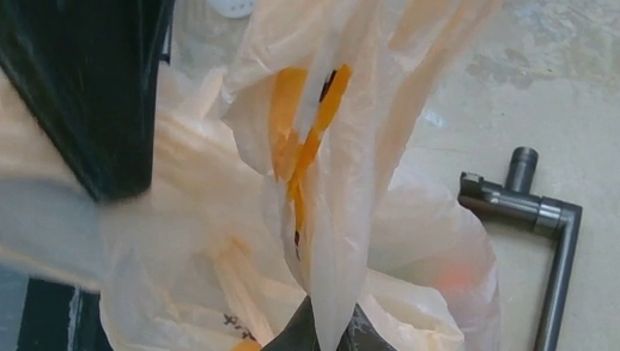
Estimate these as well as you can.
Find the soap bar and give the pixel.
soap bar not visible
Identify whichever of pixel 579,35 and pixel 339,126 lies farther from the camera.
pixel 579,35
How far is pixel 267,58 from me, looking through this camera? (Unit: mm) Just the number.
97
